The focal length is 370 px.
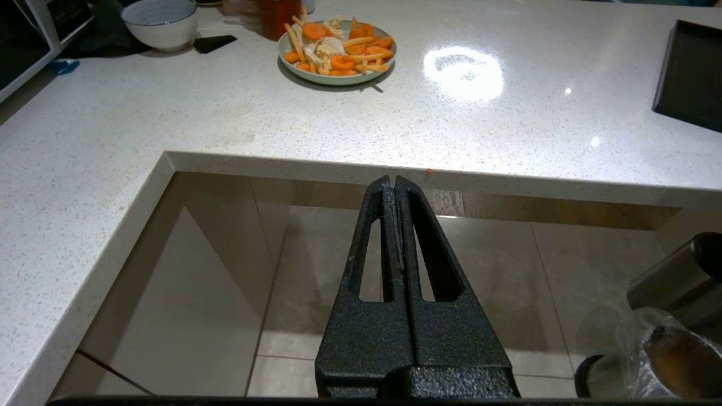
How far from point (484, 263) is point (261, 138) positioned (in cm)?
112.0

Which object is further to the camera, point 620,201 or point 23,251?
point 620,201

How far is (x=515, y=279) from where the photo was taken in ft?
4.421

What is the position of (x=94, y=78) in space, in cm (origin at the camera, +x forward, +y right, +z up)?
(56.6, -40.8, 19.7)

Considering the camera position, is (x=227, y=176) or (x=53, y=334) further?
(x=227, y=176)

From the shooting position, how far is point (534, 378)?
1125 millimetres

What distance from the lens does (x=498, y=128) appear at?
529mm

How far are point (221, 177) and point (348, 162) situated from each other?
0.333 metres

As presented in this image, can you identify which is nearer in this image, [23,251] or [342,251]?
[23,251]

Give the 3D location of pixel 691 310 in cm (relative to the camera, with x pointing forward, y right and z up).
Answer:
(111.2, 100.1, -31.5)

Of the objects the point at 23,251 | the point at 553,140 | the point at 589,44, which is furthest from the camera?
the point at 589,44

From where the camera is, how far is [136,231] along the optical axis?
0.417m

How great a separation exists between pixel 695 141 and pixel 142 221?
739 millimetres

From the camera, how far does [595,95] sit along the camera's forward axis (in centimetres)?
60.2

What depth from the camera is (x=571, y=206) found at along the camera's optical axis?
1.590m

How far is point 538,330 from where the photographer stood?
122.5 cm

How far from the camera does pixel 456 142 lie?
1.639 ft

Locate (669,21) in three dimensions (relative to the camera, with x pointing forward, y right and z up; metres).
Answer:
(0.787, 0.660, 0.395)

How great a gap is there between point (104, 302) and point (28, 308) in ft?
0.241

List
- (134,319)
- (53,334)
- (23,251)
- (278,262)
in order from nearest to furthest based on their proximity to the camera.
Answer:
(53,334) → (23,251) → (134,319) → (278,262)

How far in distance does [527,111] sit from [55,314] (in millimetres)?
623

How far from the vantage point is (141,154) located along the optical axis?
1.509ft

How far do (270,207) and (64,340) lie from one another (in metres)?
0.766
